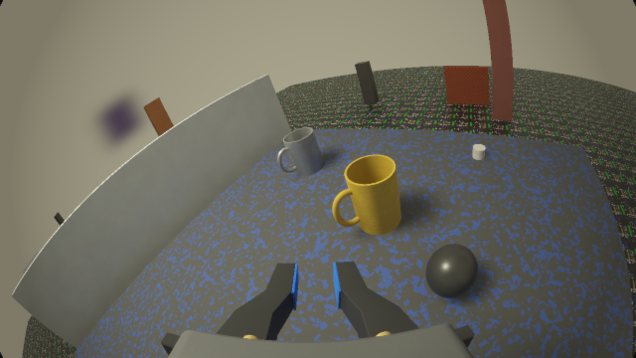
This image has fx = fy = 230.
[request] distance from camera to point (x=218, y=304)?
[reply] I'd estimate 31.9 cm.
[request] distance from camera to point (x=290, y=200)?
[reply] I'd estimate 50.0 cm.
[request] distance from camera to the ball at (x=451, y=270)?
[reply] I'd estimate 19.7 cm.
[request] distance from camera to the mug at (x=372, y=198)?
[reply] I'd estimate 30.4 cm.
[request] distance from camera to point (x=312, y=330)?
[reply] I'd estimate 25.0 cm.
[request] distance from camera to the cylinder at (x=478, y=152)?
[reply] I'd estimate 39.0 cm.
